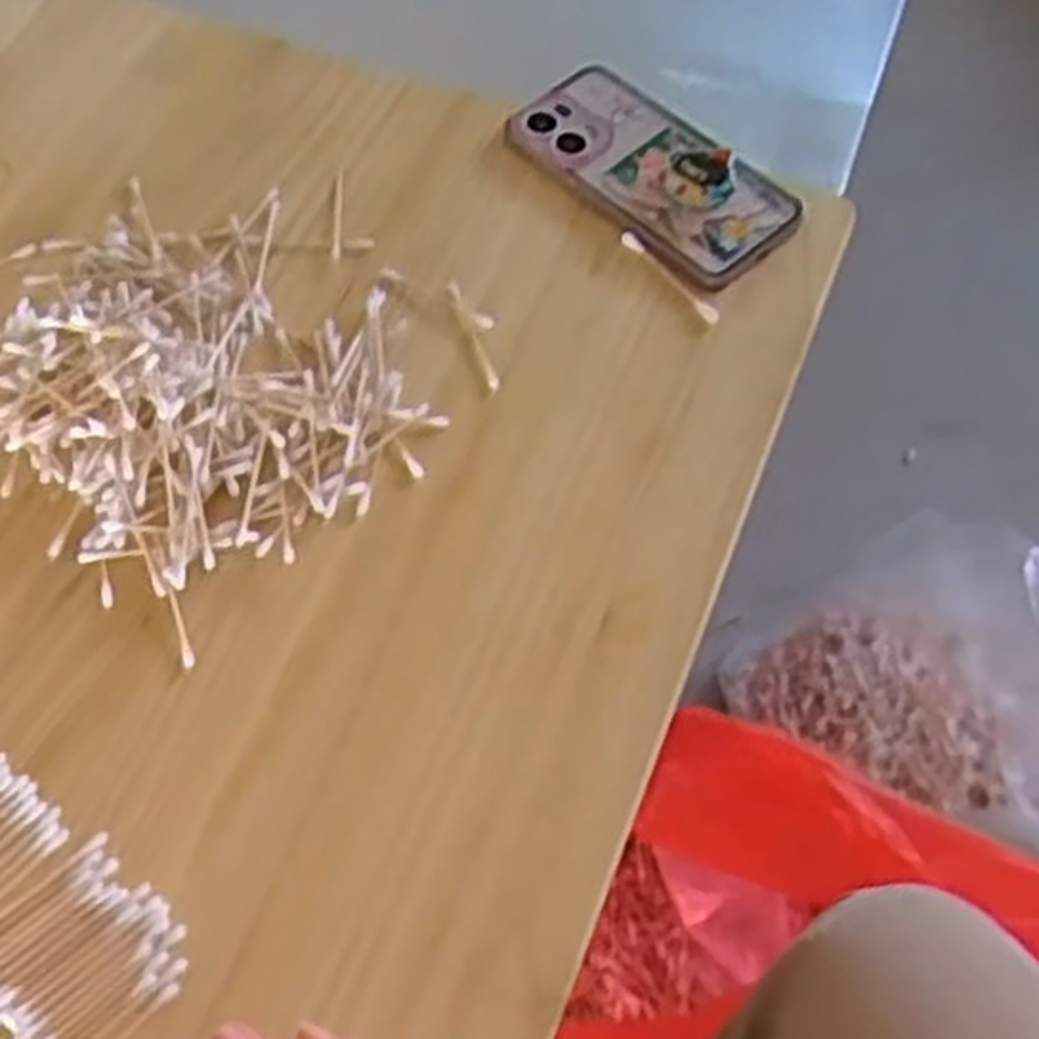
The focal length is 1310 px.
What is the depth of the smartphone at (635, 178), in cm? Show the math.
Edges: (542, 93), (763, 259)
Physical size parallel to the image plane ≈ 14.8 cm
Apparent size = √((763 - 542)² + (259 - 93)²) = 276 px
Depth = focal length · physical size / apparent size = 1310 · 14.8 / 276 = 70.2 cm
